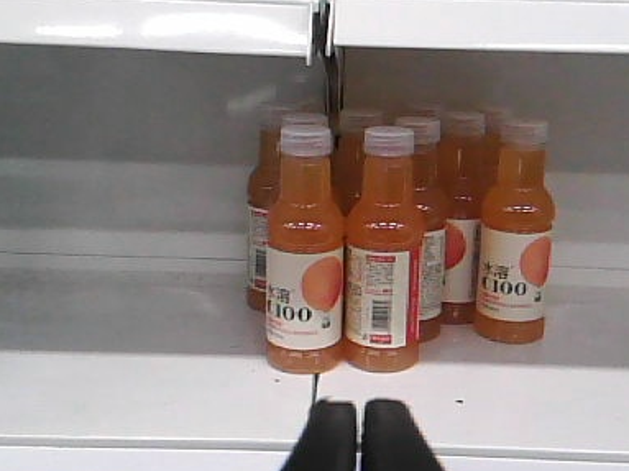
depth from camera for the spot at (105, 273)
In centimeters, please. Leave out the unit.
87.9
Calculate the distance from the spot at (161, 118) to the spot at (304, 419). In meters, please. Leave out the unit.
0.391
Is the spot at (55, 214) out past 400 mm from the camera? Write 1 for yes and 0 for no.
1
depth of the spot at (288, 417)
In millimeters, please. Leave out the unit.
595
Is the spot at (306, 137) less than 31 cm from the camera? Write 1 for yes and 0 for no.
0
